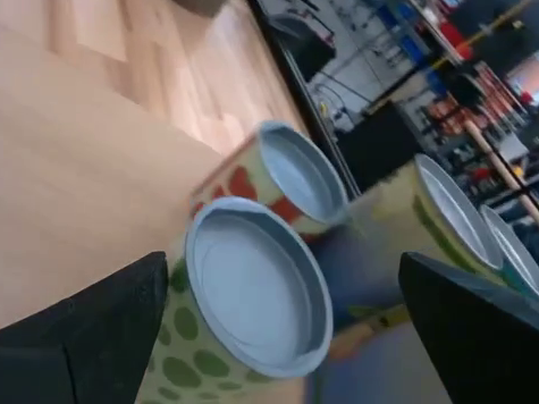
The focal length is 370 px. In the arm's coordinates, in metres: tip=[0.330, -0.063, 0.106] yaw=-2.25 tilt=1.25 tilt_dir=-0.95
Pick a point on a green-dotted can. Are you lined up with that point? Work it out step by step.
Green-dotted can: at (257, 293)
Spot straight below the gripper: (243, 296)
Offset right in the picture ≈ 0.005 m
Offset up in the picture ≈ 0.003 m
Picture right, in the arm's axes = (cos(yaw), sin(yaw)) = (cos(-2.25), sin(-2.25)) = (-0.628, -0.778)
Picture up, in the arm's axes = (-sin(yaw), cos(yaw)) = (0.778, -0.628)
Move = offset right × picture right + offset up × picture up = 0.005 × (-0.628, -0.778) + 0.003 × (0.778, -0.628) = (-0.001, -0.006) m
New position = tip + move = (0.330, -0.063) + (-0.001, -0.006) = (0.329, -0.069) m
Distance to move = √((-0.001)² + (-0.006)²) = 0.006 m
Lined up (within 0.02 m)? 0.006 < 0.02, so yes
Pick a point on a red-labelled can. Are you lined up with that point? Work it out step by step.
Red-labelled can: at (294, 182)
Spot straight below the gripper: (243, 296)
Offset right in the picture ≈ 0.030 m
Offset up in the picture ≈ 0.077 m
Picture right, in the arm's axes = (cos(yaw), sin(yaw)) = (cos(-2.25), sin(-2.25)) = (-0.628, -0.778)
Picture up, in the arm's axes = (-sin(yaw), cos(yaw)) = (0.778, -0.628)
Move = offset right × picture right + offset up × picture up = 0.030 × (-0.628, -0.778) + 0.077 × (0.778, -0.628) = (0.041, -0.072) m
New position = tip + move = (0.330, -0.063) + (0.041, -0.072) = (0.371, -0.135) m
Distance to move = √(0.041² + (-0.072)²) = 0.083 m
Lined up (within 0.02 m)? 0.083 ≥ 0.02, so no
